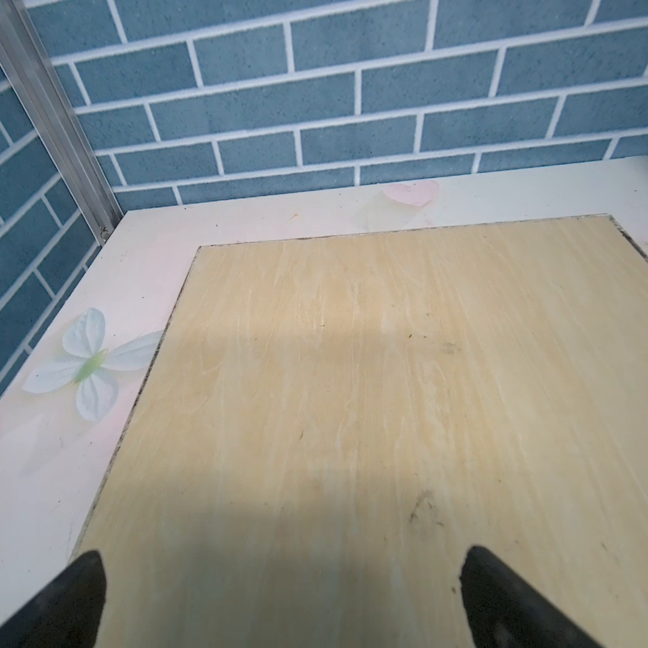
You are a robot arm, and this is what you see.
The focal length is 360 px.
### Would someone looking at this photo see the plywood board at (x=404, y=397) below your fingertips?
No

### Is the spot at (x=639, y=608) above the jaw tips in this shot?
No

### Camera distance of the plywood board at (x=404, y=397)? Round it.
8 inches

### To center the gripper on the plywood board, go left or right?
Right

